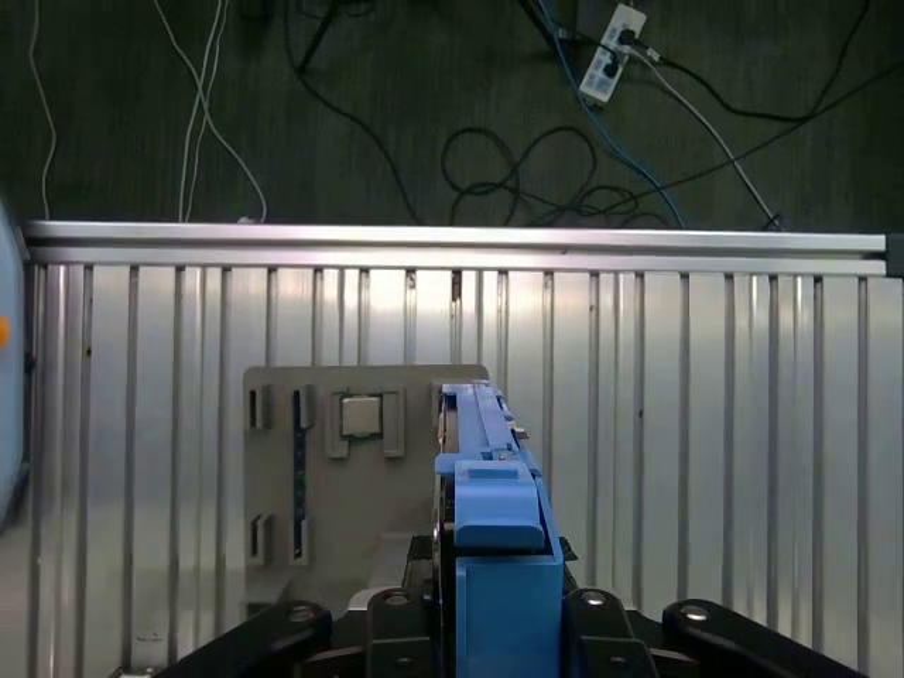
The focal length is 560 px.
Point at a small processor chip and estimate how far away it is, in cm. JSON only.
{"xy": [360, 415], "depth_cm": 46.5}
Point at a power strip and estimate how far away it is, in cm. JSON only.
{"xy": [610, 48], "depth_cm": 131.3}
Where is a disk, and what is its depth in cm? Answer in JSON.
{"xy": [495, 495], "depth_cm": 11.9}
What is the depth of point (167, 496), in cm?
48.0
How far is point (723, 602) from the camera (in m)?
0.484
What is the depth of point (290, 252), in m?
0.487
